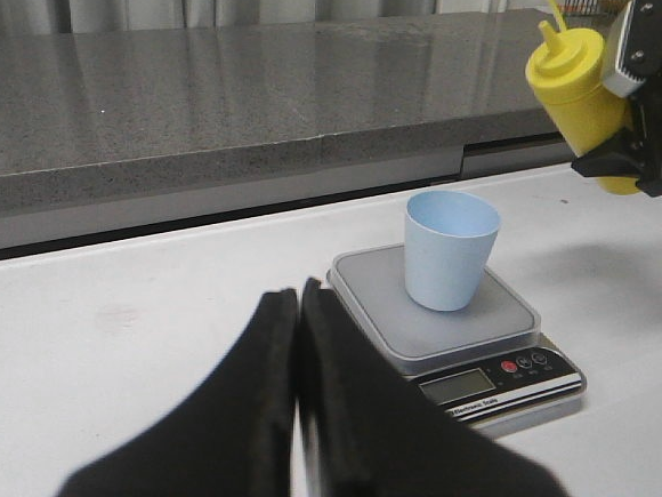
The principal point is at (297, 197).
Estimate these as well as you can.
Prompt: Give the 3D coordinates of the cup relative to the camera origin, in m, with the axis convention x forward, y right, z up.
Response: (0.452, 0.121, -0.071)

